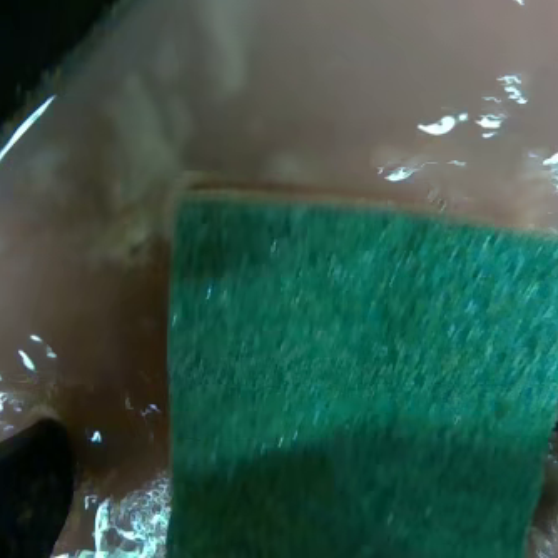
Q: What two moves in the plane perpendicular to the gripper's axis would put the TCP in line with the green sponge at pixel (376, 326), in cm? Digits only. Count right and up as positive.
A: (0.8, 2.2)
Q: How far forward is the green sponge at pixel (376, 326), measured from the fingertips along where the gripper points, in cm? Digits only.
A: 0.6
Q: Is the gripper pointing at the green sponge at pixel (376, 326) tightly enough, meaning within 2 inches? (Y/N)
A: Y
